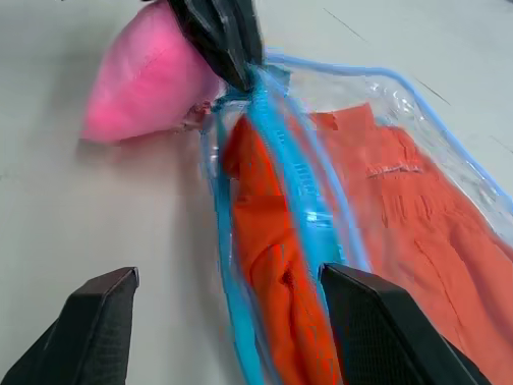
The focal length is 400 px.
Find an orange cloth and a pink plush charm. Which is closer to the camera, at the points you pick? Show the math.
Orange cloth: pixel (430, 243), depth: about 22.9 cm
Pink plush charm: pixel (154, 78), depth: about 20.0 cm
Comparison: 20.0 < 22.9
Closer to the camera: pink plush charm
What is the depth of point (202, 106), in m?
0.23
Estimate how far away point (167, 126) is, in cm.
23.8
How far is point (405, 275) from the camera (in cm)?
21.4
